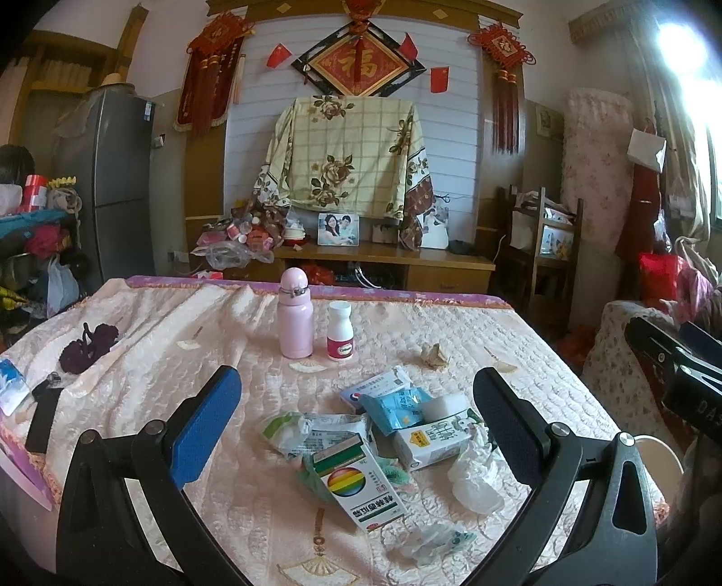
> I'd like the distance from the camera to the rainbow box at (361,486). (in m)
Maybe 0.206 m.
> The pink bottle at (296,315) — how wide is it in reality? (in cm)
Roughly 6.7 cm.
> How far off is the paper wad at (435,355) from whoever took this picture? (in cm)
I'd estimate 49.3 cm.
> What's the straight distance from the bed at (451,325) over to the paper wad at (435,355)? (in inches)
About 8.2 in apart.
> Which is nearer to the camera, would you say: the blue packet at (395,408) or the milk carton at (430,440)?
Should be the milk carton.
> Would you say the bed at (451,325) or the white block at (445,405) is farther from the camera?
I think the bed.
